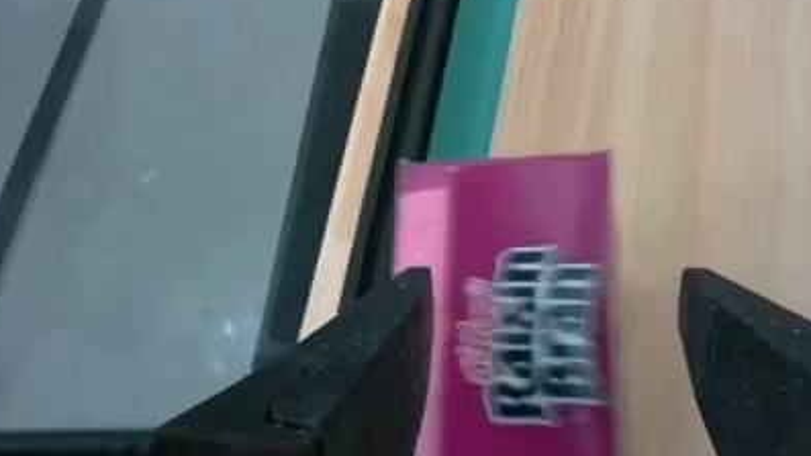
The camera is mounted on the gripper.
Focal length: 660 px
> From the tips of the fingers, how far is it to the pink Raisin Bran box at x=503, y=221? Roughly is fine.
2 cm from the fingertips.
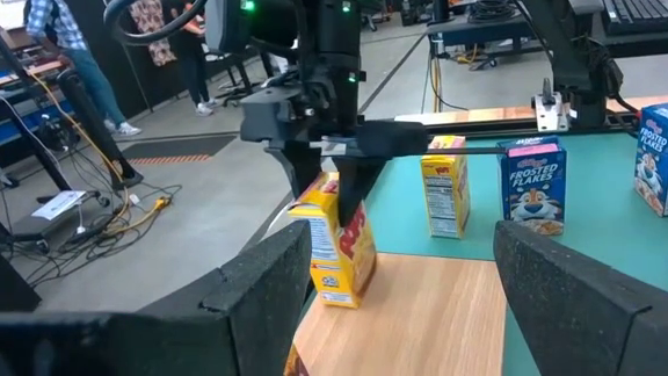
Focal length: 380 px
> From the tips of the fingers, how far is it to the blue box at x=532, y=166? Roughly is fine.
37 cm from the fingertips.
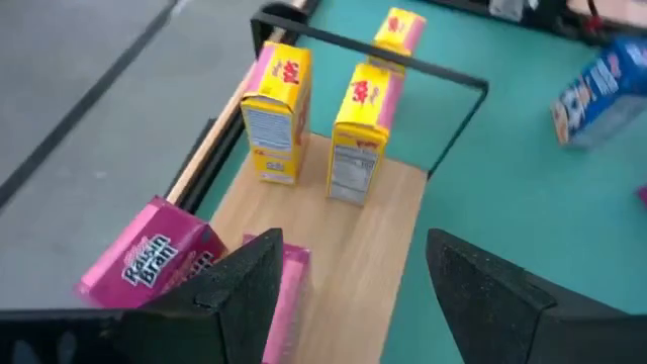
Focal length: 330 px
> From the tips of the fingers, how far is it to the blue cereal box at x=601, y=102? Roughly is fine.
43 cm from the fingertips.
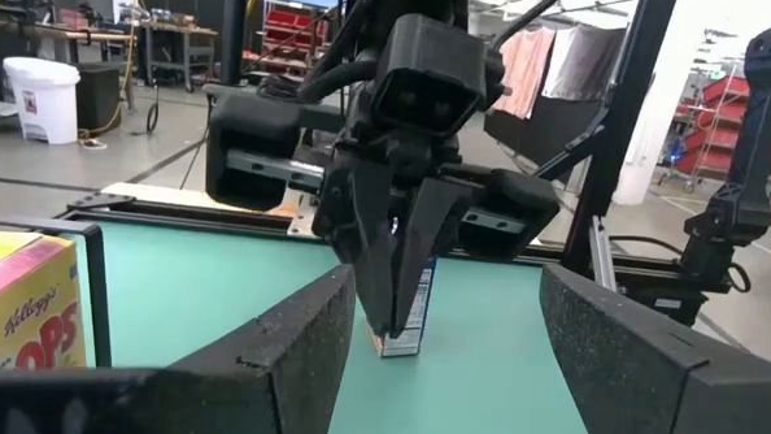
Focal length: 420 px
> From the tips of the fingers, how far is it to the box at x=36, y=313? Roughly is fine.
21 cm from the fingertips.
